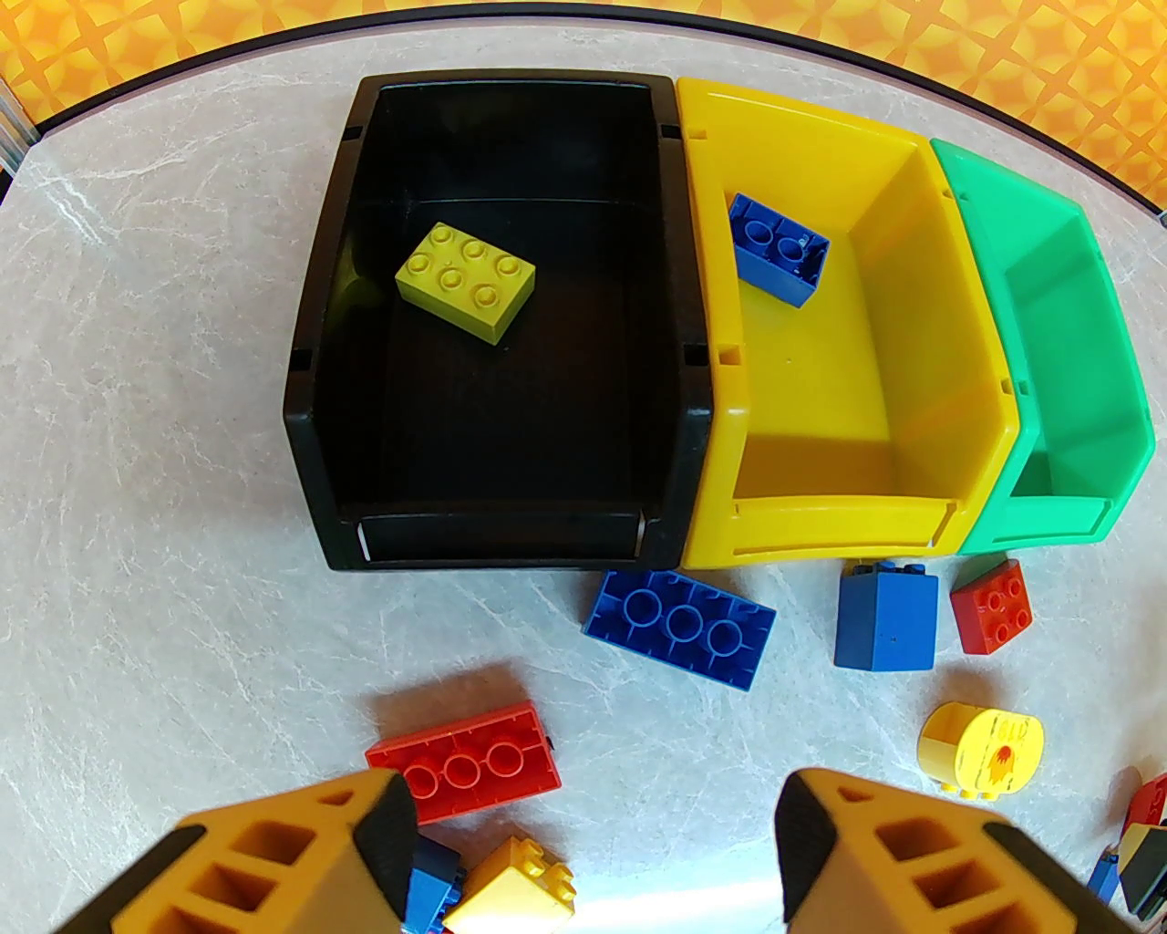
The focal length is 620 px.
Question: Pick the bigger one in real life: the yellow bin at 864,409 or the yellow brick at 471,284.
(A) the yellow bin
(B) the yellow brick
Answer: A

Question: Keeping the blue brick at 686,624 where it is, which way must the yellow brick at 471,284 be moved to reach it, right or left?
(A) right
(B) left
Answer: A

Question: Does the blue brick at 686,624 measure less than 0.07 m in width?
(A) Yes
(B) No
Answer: A

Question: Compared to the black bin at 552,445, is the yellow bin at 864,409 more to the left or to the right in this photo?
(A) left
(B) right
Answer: B

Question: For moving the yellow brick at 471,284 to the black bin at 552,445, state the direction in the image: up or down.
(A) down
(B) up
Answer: A

